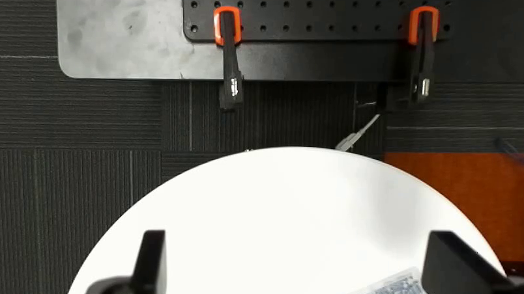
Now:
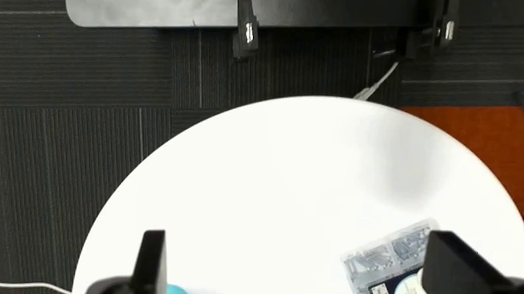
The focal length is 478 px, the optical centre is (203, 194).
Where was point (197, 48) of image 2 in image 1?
[187, 93]
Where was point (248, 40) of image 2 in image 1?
[233, 93]
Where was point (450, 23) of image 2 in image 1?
[426, 80]
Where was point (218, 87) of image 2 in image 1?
[207, 131]
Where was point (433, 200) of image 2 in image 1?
[416, 247]
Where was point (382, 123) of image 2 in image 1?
[364, 173]
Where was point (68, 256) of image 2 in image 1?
out of view
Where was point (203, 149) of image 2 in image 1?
[189, 197]
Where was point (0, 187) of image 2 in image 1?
out of view
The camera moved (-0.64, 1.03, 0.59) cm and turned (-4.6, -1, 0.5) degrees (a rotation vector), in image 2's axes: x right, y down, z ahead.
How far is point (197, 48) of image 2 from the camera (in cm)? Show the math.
In image 1: (187, 93)
Lens distortion: small
Corrected for the turn = (187, 93) rotated by (4.6, 1, -0.5) degrees = (194, 52)
Shift in y = 52 - 48 = 4 px, too small to triangulate
Depth by eye ≈ 116.2 cm
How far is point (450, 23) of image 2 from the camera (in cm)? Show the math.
In image 1: (426, 80)
Lens distortion: small
Corrected for the turn = (426, 80) rotated by (4.6, 1, -0.5) degrees = (440, 35)
Shift in y = 35 - 23 = 12 px
Pixels from centre = 35 - 194 = -159 px
Depth = (focal length × move down - pixels from centre × move ahead) / shift = (478 × 1.03 - (-159) × 0.59) / 12 = (492.34 - (-93.81)) / 12 = 586.15 / 12 = 48.8 cm
